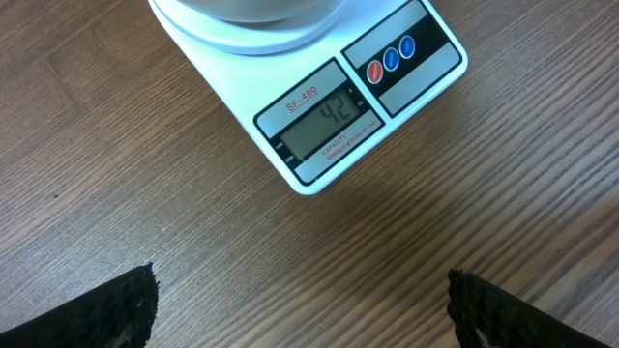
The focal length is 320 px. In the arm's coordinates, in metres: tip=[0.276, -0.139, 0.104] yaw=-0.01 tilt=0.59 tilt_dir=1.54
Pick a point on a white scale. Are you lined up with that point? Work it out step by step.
White scale: pixel (323, 76)
Where the gripper would land: (306, 247)
Gap right in the picture ≈ 0.010 m
Gap up in the picture ≈ 0.110 m
Picture right, in the arm's axes = (cos(yaw), sin(yaw)) = (cos(-0.01), sin(-0.01)) = (1.000, -0.010)
Picture up, in the arm's axes = (-sin(yaw), cos(yaw)) = (0.010, 1.000)
Move = gap right × picture right + gap up × picture up = 0.010 × (1.000, -0.010) + 0.110 × (0.010, 1.000) = (0.011, 0.110) m
New position = tip + move = (0.276, -0.139) + (0.011, 0.110) = (0.287, -0.029) m
Length of the move = √(0.011² + 0.110²) = 0.111 m
Lined up (within 0.02 m)? 0.111 ≥ 0.02, so no
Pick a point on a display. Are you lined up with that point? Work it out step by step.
Display: pixel (327, 119)
Where the gripper would land: (306, 247)
Gap right in the picture ≈ 0.013 m
Gap up in the picture ≈ 0.083 m
Picture right, in the arm's axes = (cos(yaw), sin(yaw)) = (cos(-0.01), sin(-0.01)) = (1.000, -0.010)
Picture up, in the arm's axes = (-sin(yaw), cos(yaw)) = (0.010, 1.000)
Move = gap right × picture right + gap up × picture up = 0.013 × (1.000, -0.010) + 0.083 × (0.010, 1.000) = (0.014, 0.083) m
New position = tip + move = (0.276, -0.139) + (0.014, 0.083) = (0.290, -0.056) m
Length of the move = √(0.014² + 0.083²) = 0.084 m
Lined up (within 0.02 m)? 0.084 ≥ 0.02, so no
